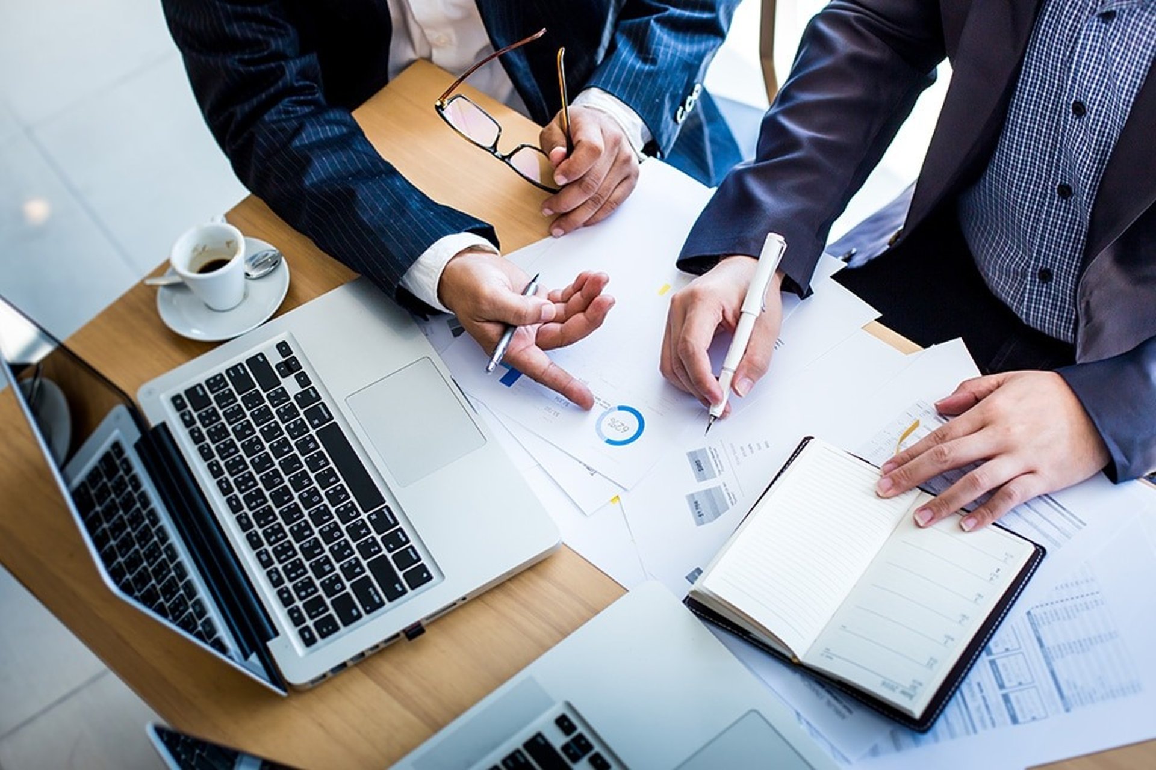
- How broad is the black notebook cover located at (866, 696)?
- About 224 mm, judging by the image.
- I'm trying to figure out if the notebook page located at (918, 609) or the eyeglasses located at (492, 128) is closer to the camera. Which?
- The notebook page.
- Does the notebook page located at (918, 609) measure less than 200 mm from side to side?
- yes
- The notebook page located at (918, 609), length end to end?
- That's around 165 mm.
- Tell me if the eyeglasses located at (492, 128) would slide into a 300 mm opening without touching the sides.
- yes
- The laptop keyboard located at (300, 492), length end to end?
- That's around 231 mm.
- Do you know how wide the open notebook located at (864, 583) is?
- The open notebook located at (864, 583): about 214 mm.
